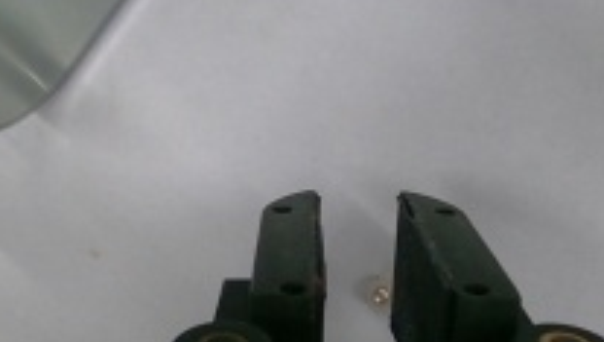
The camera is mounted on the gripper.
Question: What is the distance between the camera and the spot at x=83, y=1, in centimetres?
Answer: 12.2

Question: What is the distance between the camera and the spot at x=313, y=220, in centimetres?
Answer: 9.3

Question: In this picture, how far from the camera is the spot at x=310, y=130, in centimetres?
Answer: 12.3

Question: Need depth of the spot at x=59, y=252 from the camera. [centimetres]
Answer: 12.9

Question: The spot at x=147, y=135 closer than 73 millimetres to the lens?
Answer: No.

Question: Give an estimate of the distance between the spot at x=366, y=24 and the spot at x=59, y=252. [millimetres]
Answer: 76

